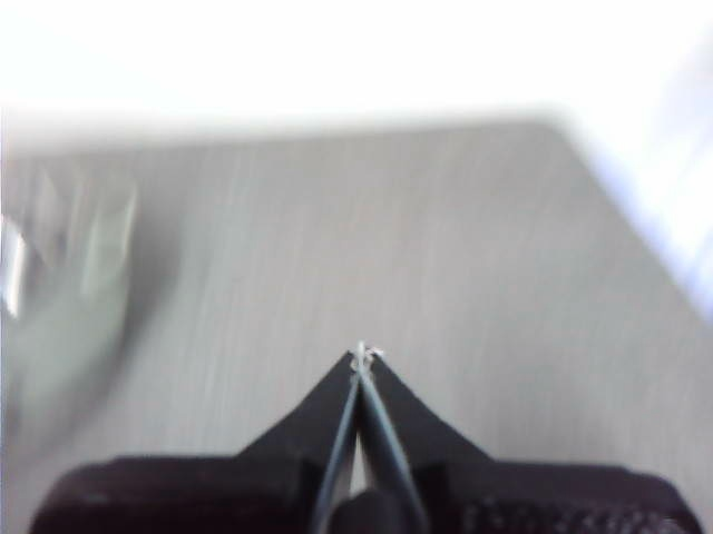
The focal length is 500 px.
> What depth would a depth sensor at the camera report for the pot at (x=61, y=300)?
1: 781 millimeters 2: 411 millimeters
2
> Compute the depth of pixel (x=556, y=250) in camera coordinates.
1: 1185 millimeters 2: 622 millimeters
2
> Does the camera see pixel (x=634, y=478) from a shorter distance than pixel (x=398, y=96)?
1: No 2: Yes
2
